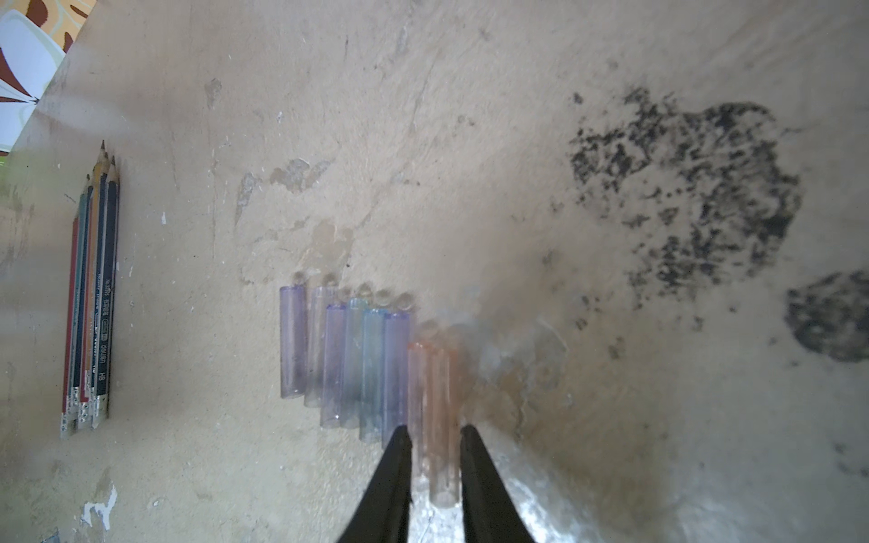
In this image, the depth of the orange-tinted cap is roughly 10.9 centimeters.
The axial distance from the jaws to the protective cover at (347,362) is 3.6 centimeters.
To center on the protective cover, the arm must translate left.
